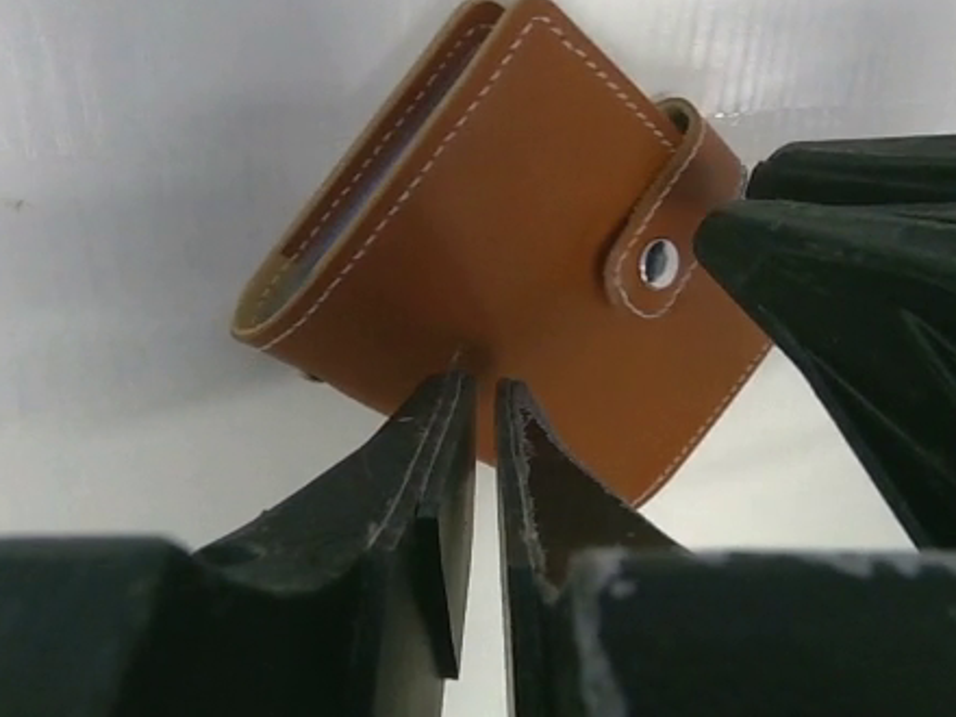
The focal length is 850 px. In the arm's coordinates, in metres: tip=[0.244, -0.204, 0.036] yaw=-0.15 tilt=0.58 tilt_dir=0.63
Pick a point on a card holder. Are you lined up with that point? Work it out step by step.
Card holder: at (509, 216)
Spot straight below the gripper: (459, 359)
Error right in the picture ≈ 0.010 m
Error up in the picture ≈ 0.027 m
Picture right, in the arm's axes = (cos(yaw), sin(yaw)) = (cos(-0.15), sin(-0.15)) = (0.989, -0.149)
Picture up, in the arm's axes = (-sin(yaw), cos(yaw)) = (0.149, 0.989)
Move = error right × picture right + error up × picture up = 0.010 × (0.989, -0.149) + 0.027 × (0.149, 0.989) = (0.014, 0.025) m
Goal = tip + move = (0.244, -0.204) + (0.014, 0.025) = (0.258, -0.179) m
Distance to move = √(0.014² + 0.025²) = 0.029 m
Lined up (within 0.02 m)? 0.029 ≥ 0.02, so no
